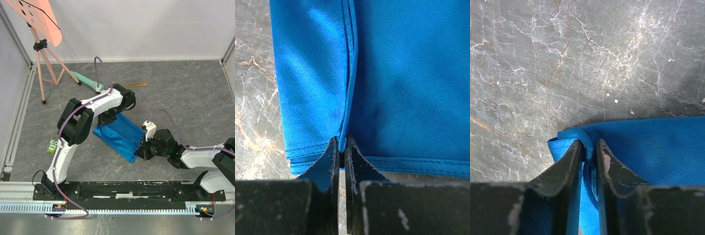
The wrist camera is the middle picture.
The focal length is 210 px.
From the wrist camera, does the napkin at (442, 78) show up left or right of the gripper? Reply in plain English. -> In this image, the napkin at (442, 78) sits on the gripper's right.
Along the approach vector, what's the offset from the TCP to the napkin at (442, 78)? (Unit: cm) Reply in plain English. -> Moving straight along its axis, the tool tip reaches the level of the napkin at (442, 78) after 1.7 cm.
